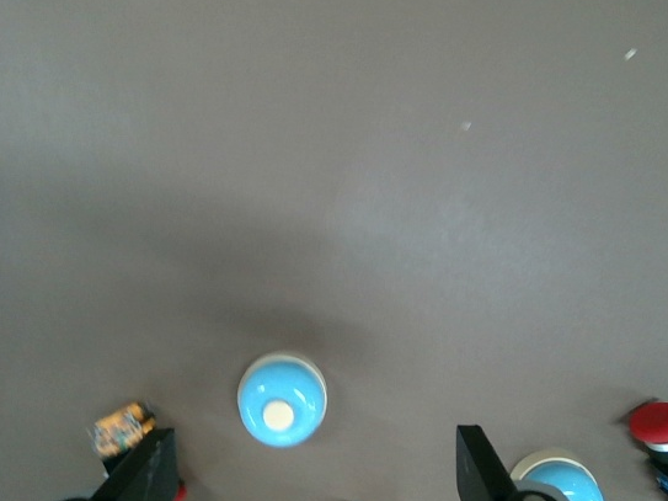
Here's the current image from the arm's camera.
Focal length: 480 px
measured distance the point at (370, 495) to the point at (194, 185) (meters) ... 0.263
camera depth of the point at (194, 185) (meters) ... 0.345
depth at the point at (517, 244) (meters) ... 0.341
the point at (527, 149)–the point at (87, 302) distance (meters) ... 0.337
